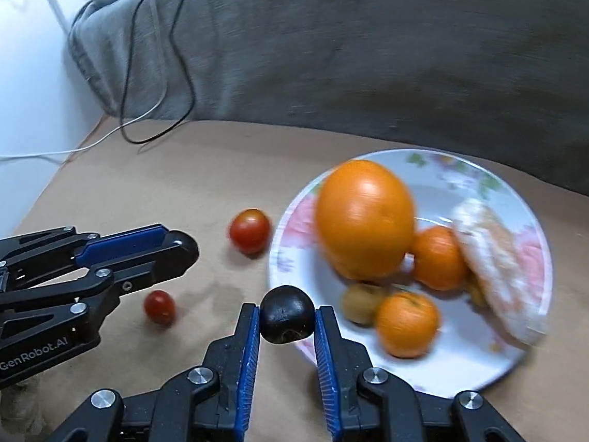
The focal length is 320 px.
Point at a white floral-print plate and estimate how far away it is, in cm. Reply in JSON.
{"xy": [472, 352], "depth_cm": 14.1}
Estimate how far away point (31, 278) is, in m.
0.143
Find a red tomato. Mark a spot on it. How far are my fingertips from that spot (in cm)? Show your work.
Where the fingertips would meet: pixel (285, 321), depth ≈ 12.9 cm
Red tomato: pixel (250, 228), depth ≈ 22.6 cm
Ahead = object depth - fingertip depth = 22.6 - 12.9 = 9.7 cm
Right of the fingertips ≈ -2.4 cm
Down from the fingertips ≈ -4.0 cm
Total distance = √(ahead² + right² + down²) = √(9.7² + (-2.4)² + (-4.0)²) = 10.8 cm
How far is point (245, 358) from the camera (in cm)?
8.7
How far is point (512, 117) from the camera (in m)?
0.190
